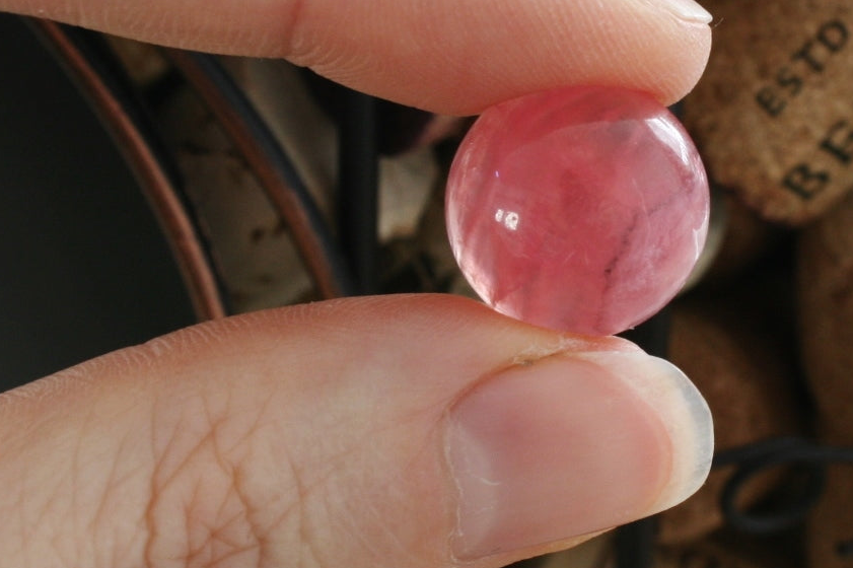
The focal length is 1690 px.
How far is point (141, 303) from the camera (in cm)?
13.4
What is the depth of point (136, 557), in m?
0.106
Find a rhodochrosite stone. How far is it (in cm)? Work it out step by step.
Pixel: (576, 208)
Opposite edges: (445, 211), (707, 206)
Span in pixels = √((707 - 445)² + (211 - 206)²) = 262 px
Real span ≈ 1.6 cm
Distance = focal length · real span / span in pixels = 1690 · 1.6 / 262 = 10.3 cm
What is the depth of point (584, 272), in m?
0.101
